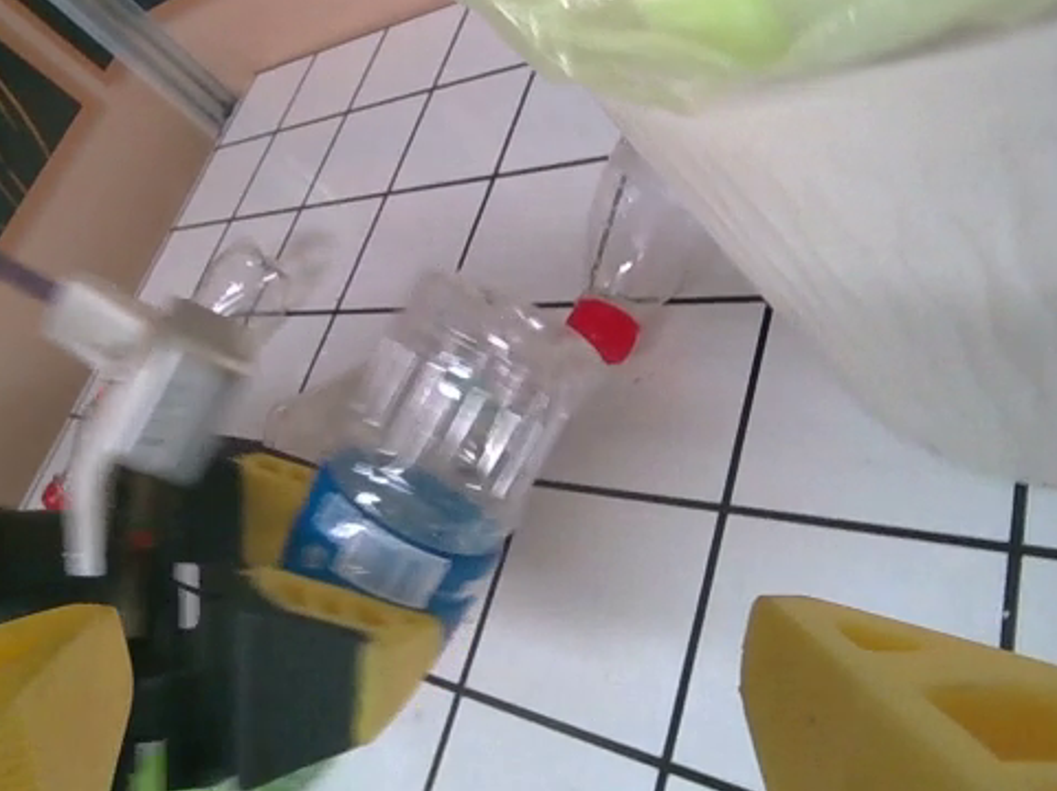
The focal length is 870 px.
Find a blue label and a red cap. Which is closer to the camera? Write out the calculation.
Blue label: at (339, 546), depth ≈ 25.7 cm
Red cap: at (614, 332), depth ≈ 38.5 cm
Comparison: 25.7 < 38.5
Closer: blue label
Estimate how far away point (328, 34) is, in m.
0.818
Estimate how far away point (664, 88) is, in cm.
13.4
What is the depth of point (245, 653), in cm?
22.2
